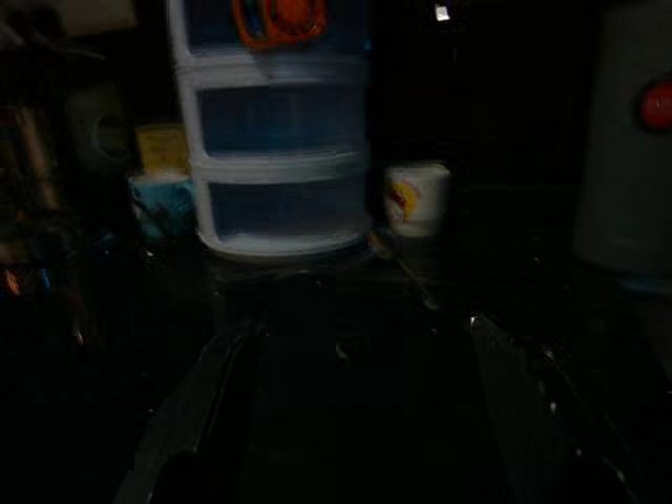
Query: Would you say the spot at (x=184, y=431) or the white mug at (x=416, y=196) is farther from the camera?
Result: The white mug at (x=416, y=196)
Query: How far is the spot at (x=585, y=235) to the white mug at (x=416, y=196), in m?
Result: 0.201 m
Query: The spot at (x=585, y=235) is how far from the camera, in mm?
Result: 473 mm
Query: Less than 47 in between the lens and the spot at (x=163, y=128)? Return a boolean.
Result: True
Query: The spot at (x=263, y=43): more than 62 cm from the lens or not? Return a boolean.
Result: False
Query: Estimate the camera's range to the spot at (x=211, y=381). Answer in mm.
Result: 78 mm
